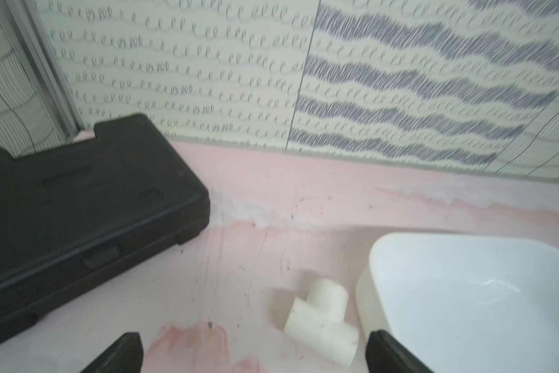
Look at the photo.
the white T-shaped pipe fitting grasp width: 6 cm
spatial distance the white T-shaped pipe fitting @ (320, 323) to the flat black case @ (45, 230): 27 cm
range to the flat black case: 22 cm
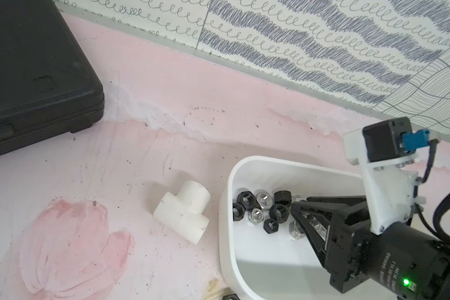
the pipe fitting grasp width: 6 cm
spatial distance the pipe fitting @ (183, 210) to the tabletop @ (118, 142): 13 cm
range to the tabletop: 35 cm
